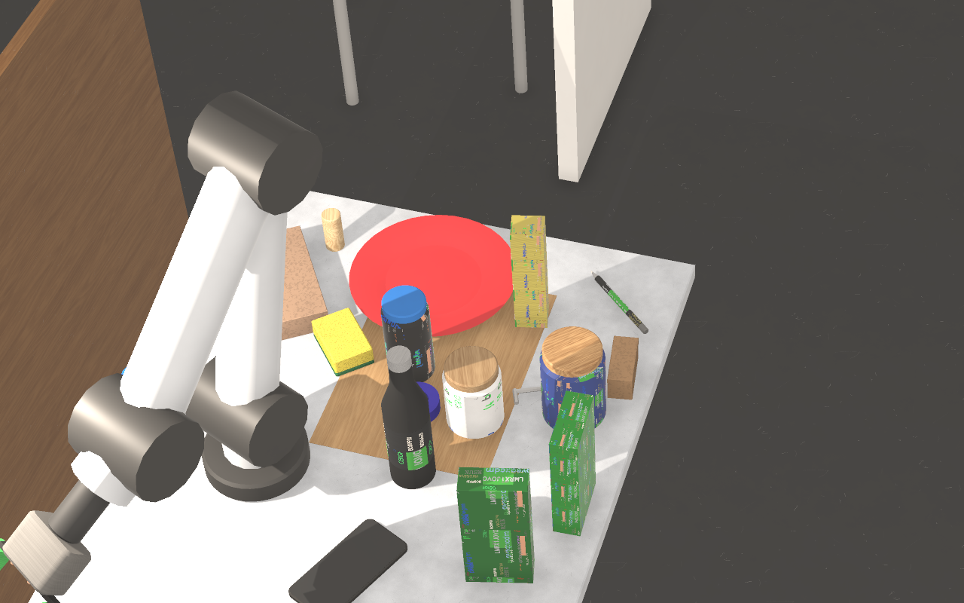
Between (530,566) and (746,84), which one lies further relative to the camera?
(746,84)

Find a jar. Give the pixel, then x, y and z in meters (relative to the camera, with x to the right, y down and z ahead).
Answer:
[572,371], at (0.116, 0.089, 2.598)

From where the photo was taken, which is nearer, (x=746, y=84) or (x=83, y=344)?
(x=83, y=344)

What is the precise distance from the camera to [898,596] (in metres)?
3.57

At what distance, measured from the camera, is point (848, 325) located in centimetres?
401.1

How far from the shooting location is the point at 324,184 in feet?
14.34

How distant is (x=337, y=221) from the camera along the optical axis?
114.47 inches

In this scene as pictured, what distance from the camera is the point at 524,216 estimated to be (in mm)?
2719

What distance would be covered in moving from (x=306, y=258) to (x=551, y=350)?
453mm

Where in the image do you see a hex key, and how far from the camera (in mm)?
(523, 390), 2742 mm

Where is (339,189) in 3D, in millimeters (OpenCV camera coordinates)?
(-307, -241, 4357)

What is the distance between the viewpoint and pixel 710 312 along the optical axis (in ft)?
13.30

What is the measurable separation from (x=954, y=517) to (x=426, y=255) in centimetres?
128.7

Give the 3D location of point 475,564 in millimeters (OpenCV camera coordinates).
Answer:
(-8, 326, 2511)

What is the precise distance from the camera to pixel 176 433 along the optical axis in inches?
90.77

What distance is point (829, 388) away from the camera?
3903 mm

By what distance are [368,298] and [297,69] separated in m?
1.87

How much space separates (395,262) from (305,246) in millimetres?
132

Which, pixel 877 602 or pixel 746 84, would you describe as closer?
pixel 877 602
